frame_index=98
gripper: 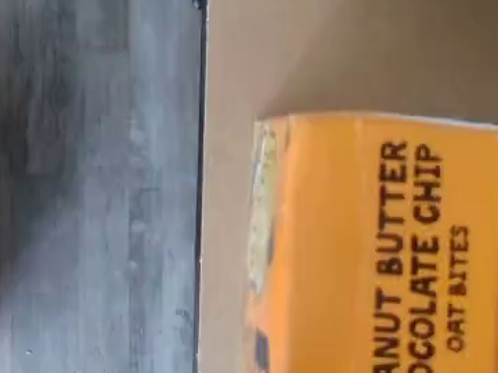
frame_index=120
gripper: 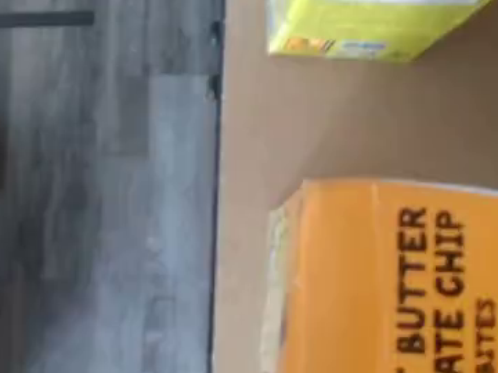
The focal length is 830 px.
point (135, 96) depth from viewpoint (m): 1.015
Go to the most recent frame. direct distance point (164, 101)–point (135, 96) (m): 0.035
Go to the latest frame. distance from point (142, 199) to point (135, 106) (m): 0.114
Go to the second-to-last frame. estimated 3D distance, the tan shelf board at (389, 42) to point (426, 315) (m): 0.165
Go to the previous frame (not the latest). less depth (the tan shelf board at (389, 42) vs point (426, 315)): point (426, 315)
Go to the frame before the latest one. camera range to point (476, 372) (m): 0.142
